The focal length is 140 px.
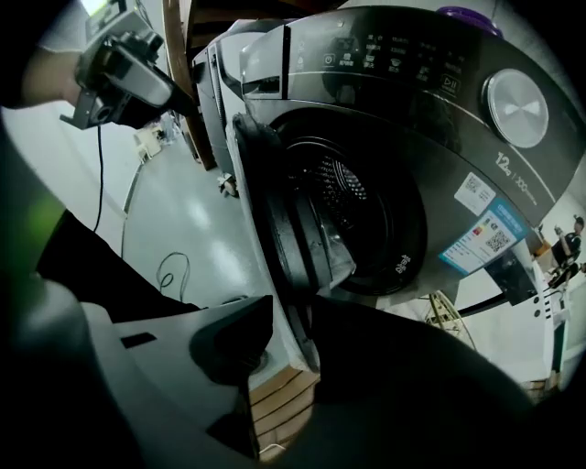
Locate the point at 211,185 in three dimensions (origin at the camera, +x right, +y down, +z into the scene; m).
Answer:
(-0.800, -0.444, 1.200)

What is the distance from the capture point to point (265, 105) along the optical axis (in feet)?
0.772

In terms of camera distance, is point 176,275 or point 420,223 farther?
point 176,275

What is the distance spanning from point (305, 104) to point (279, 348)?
0.773m

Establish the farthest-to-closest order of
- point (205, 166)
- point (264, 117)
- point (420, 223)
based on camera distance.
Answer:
1. point (205, 166)
2. point (264, 117)
3. point (420, 223)

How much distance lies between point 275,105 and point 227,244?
792mm

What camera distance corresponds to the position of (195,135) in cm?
107.5

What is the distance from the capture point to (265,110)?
24.3cm

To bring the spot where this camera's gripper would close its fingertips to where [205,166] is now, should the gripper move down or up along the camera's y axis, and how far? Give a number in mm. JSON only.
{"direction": "up", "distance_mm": 804}

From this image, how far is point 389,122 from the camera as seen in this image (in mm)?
114

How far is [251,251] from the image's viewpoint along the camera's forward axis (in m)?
0.782

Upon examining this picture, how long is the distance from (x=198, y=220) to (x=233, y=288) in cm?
65.2

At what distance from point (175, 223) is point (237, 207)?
594 millimetres

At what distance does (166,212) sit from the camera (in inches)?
41.86

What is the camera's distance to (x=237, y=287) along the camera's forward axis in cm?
67.4

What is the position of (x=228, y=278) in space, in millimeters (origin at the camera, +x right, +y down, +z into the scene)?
(-364, 260, 705)

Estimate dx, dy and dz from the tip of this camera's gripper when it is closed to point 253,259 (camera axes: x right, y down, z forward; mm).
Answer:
(-223, 108, 645)

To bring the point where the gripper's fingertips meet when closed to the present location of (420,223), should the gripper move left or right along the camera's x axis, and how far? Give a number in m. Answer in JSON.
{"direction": "right", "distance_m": 0.183}

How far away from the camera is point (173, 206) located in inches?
42.98

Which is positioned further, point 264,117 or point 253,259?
point 253,259

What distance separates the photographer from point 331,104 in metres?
0.146

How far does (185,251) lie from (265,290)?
25.89 inches

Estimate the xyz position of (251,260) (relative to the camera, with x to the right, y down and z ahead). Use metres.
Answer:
(-0.241, 0.166, 0.752)

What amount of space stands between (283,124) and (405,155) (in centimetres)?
21.5

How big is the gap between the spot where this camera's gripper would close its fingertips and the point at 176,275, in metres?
1.022

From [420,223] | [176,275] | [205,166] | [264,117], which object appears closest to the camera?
[420,223]
